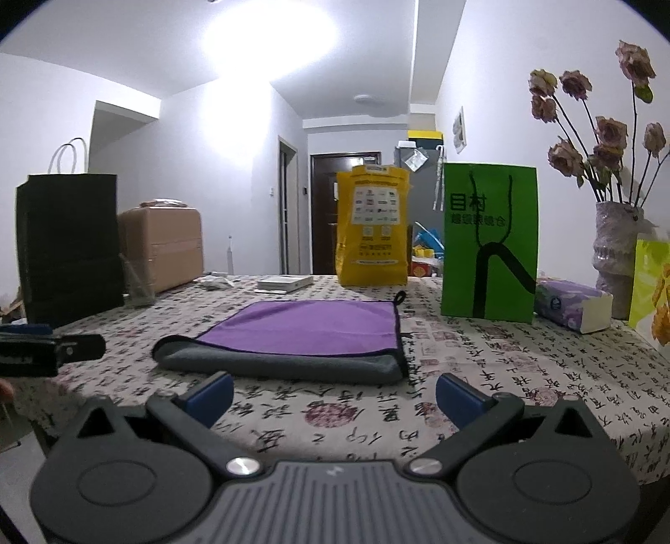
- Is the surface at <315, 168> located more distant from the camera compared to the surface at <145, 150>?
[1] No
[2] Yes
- 2
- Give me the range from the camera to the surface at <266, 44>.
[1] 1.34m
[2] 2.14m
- 2
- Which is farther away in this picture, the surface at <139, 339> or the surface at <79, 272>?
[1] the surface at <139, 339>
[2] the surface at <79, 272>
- 2
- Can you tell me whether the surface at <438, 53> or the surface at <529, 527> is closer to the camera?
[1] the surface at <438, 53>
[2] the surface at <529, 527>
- 2
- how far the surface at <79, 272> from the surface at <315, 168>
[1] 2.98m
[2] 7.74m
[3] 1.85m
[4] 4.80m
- 4
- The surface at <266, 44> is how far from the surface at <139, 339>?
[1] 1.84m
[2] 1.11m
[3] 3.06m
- 3
